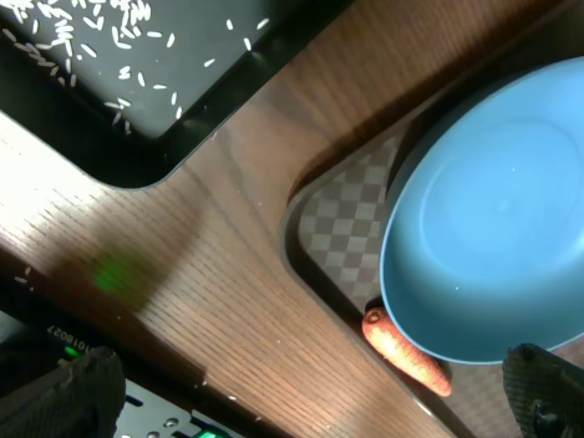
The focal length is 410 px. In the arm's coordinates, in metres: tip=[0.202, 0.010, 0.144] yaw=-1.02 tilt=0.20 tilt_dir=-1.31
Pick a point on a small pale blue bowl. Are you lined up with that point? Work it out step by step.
Small pale blue bowl: pixel (549, 203)
Going straight down, the gripper lands at: (257, 153)
Gap right in the picture ≈ 0.195 m
Gap up in the picture ≈ -0.044 m
Picture right, in the arm's axes = (cos(yaw), sin(yaw)) = (cos(-1.02), sin(-1.02)) = (0.523, -0.852)
Picture up, in the arm's axes = (-sin(yaw), cos(yaw)) = (0.852, 0.523)
Move = gap right × picture right + gap up × picture up = 0.195 × (0.523, -0.852) + (-0.044) × (0.852, 0.523) = (0.064, -0.189) m
Goal = tip + move = (0.202, 0.010) + (0.064, -0.189) = (0.266, -0.179) m
Length of the move = √(0.064² + (-0.189)²) = 0.200 m
Lined up (within 0.02 m)? 0.200 ≥ 0.02, so no
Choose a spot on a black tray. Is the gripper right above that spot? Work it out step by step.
Black tray: pixel (128, 161)
Going straight down, the gripper lands at: (257, 153)
Gap right in the picture ≈ -0.064 m
Gap up in the picture ≈ 0.005 m
Picture right, in the arm's axes = (cos(yaw), sin(yaw)) = (cos(-1.02), sin(-1.02)) = (0.523, -0.852)
Picture up, in the arm's axes = (-sin(yaw), cos(yaw)) = (0.852, 0.523)
Move = gap right × picture right + gap up × picture up = -0.064 × (0.523, -0.852) + 0.005 × (0.852, 0.523) = (-0.029, 0.057) m
Goal = tip + move = (0.202, 0.010) + (-0.029, 0.057) = (0.173, 0.067) m
Length of the move = √((-0.029)² + 0.057²) = 0.064 m
Lined up (within 0.02 m)? 0.064 ≥ 0.02, so no
